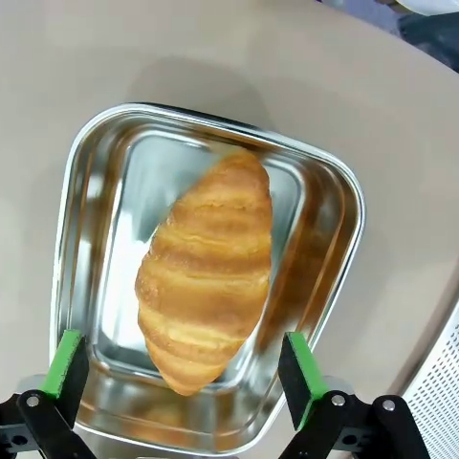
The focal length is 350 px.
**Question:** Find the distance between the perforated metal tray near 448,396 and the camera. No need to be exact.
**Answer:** 0.24 m

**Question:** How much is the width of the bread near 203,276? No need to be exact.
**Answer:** 0.06 m

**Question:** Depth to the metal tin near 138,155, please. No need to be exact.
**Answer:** 0.18 m

